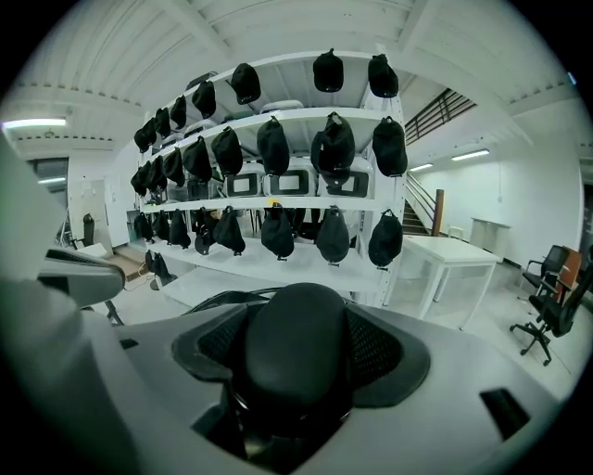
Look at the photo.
Pixel column 168, row 251 and pixel column 368, row 175: which one is nearer to the camera? That's pixel column 368, row 175.
Distance of pixel column 359, row 131 from the lens? Approximately 61.2 cm.
So how far away from us is pixel column 218, row 128 in this picture? Roughly 60.4 cm from the viewpoint.
